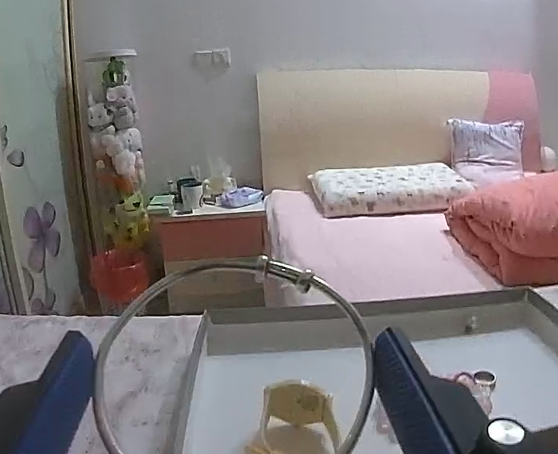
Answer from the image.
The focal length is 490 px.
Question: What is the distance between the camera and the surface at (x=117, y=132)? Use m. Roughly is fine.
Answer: 2.1 metres

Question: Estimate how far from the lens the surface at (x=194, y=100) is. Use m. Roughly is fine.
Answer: 2.2 metres

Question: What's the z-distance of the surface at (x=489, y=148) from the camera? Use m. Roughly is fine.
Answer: 2.2 metres

